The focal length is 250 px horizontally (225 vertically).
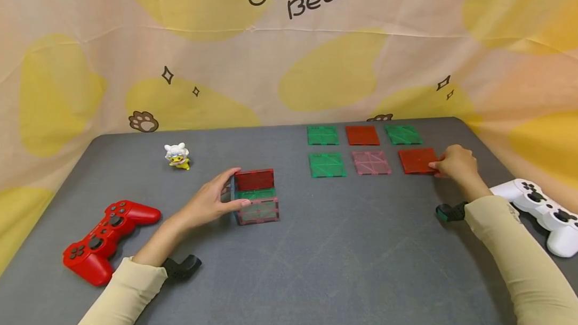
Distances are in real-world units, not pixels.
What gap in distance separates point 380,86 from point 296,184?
336mm

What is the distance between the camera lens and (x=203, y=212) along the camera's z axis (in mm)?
404

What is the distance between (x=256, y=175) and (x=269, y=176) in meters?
0.03

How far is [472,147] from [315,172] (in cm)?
40.5

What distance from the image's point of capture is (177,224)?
38.9cm

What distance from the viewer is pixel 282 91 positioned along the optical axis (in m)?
0.61

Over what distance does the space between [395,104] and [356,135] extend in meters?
0.13

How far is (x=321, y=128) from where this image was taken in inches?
27.09

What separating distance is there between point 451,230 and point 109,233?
2.026 feet

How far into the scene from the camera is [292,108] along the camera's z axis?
65.6 cm

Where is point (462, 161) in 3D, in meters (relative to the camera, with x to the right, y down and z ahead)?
(0.318, -0.002, 0.472)

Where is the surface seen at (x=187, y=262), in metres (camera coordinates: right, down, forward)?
(-0.165, 0.178, 0.407)

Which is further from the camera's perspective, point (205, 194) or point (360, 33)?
point (360, 33)

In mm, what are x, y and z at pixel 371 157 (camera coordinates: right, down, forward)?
(197, -15, 611)

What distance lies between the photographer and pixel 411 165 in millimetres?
590

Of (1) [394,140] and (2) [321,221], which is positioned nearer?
(2) [321,221]

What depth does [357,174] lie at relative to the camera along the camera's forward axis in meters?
0.58

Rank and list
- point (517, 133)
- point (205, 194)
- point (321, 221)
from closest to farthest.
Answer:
1. point (205, 194)
2. point (321, 221)
3. point (517, 133)

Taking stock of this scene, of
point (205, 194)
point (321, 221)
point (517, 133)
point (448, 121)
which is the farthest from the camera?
point (448, 121)

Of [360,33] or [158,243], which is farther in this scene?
[360,33]

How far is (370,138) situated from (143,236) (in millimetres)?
567

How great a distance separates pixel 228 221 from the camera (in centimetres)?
49.3

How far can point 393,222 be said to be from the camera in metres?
0.50
